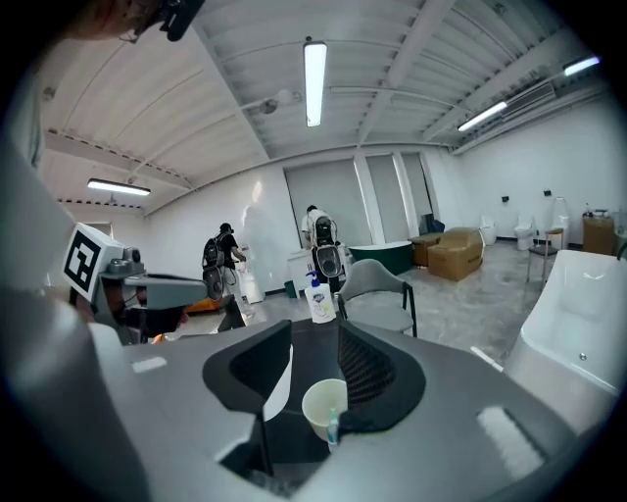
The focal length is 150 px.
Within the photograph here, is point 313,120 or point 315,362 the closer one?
point 315,362

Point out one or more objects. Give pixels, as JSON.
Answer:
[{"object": "cup", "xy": [323, 406]}, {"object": "blue-green toothbrush", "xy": [333, 428]}]

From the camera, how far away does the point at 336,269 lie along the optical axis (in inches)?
80.20

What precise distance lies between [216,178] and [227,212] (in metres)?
0.761

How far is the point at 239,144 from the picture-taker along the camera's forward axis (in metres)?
2.043

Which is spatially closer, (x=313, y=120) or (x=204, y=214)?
(x=313, y=120)

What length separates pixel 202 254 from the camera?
286.4 centimetres

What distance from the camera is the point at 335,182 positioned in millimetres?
2971

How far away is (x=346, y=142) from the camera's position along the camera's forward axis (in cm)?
255.2

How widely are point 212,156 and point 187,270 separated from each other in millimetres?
2628

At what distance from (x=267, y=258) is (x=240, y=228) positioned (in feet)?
2.766

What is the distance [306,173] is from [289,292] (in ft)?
7.991

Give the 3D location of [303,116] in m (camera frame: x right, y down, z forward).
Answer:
(-0.193, -1.988, 1.791)

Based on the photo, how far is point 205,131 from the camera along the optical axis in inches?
57.26

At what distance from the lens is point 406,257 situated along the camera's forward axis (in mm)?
2478

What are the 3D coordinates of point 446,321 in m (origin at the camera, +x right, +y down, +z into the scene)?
(1.282, 0.721, 1.087)

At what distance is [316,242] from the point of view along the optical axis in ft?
6.835
